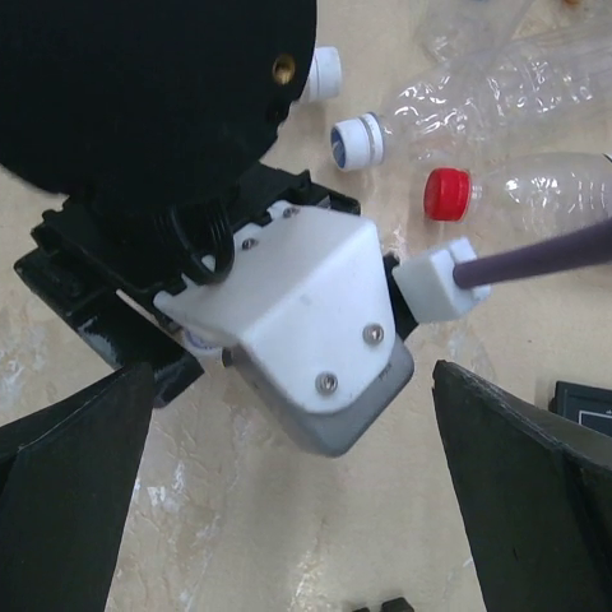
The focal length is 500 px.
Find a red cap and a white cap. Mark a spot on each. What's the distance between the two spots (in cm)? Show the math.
Red cap: pixel (446, 194), depth ≈ 29.5 cm
White cap: pixel (356, 139), depth ≈ 29.7 cm
Difference across the image ≈ 6.2 cm
Depth difference = 29.7 − 29.5 = 0.2 cm
Straight-line distance = √(difference across the image² + depth difference²) = √(6.2² + 0.2²) = 6.2 cm
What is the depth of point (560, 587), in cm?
8.1
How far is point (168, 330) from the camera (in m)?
0.175
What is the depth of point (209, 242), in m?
0.153
